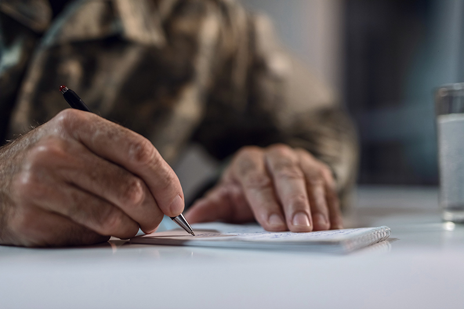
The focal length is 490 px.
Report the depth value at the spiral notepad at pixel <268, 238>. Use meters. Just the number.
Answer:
0.302
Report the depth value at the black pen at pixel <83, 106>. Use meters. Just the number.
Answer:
0.341
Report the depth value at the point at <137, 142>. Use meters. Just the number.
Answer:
0.304
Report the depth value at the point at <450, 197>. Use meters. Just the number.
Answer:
0.415
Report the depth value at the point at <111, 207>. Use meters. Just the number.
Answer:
0.307
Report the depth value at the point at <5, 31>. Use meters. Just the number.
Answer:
0.508
